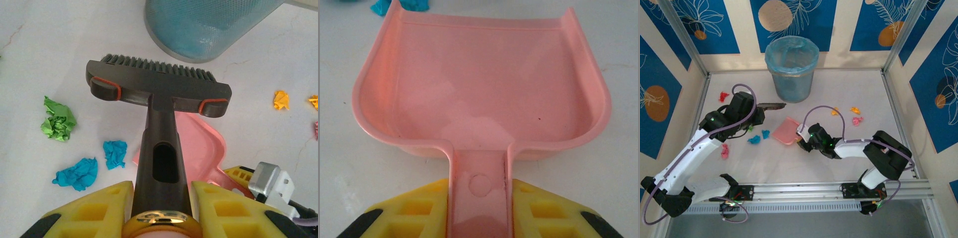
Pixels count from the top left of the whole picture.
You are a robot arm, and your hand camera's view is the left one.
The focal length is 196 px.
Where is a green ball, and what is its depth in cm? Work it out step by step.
Position in the image: (59, 119)
Endpoints: (47, 136), (63, 105)
Apparent size = sqrt((63 - 47)**2 + (136 - 105)**2) = 35 px
Physical size ~ 5.6 cm
Distance = focal length * physical size / apparent size = 196 * 5.6 / 35 = 31.4 cm
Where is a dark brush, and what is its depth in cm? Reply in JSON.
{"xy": [157, 87], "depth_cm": 16.9}
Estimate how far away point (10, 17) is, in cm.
35.0
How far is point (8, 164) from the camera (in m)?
0.296
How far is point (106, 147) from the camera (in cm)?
32.9
